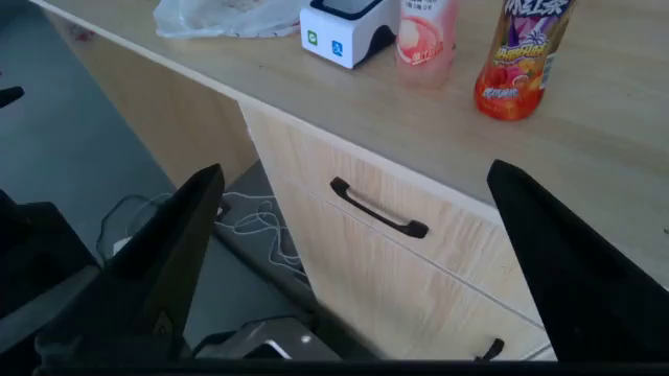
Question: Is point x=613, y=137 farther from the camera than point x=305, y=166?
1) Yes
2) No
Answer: 2)

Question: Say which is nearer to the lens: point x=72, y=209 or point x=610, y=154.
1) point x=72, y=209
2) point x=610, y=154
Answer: 2)

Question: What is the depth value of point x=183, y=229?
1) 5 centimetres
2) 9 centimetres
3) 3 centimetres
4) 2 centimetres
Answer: 2)

